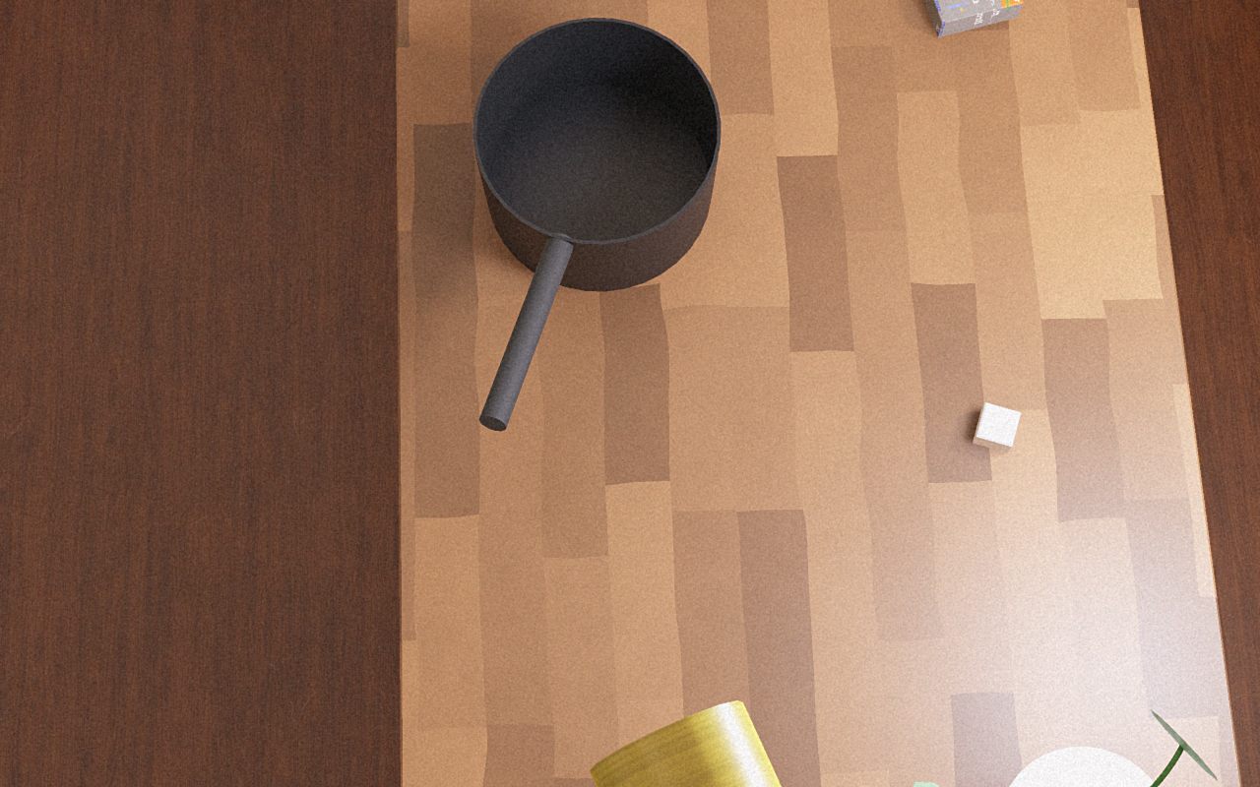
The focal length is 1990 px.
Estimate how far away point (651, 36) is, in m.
1.630
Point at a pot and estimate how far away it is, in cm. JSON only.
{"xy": [592, 167], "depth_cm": 170.7}
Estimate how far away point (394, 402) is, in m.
2.605
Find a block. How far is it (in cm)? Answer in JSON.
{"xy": [996, 427], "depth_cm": 161.8}
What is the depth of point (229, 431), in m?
2.594
